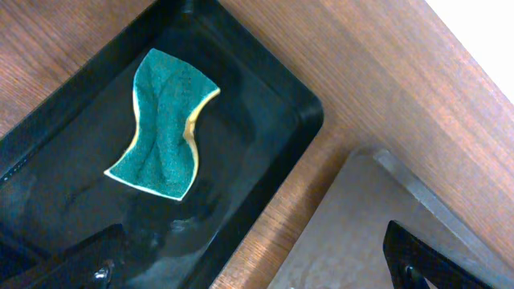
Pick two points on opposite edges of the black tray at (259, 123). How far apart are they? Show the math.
Physical size ≈ 19.0 cm
Edges: (69, 80), (238, 243)
Size in pixels = sqrt((238 - 69)^2 + (243 - 80)^2) = 235 px
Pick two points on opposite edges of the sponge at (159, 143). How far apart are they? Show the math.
Physical size ≈ 11.6 cm
Edges: (145, 191), (185, 62)
Size in pixels = sqrt((185 - 145)^2 + (191 - 62)^2) = 135 px
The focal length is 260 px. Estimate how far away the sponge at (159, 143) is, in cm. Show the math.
Depth = focal length * physical size / size in pixels = 260 * 11.6 / 135 = 22.3 cm
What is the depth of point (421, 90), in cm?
37.6
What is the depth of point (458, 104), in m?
0.400
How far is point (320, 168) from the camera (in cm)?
30.6
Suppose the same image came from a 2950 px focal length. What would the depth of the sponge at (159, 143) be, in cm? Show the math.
Depth = focal length * physical size / size in pixels = 2950 * 11.6 / 135 = 253.5 cm
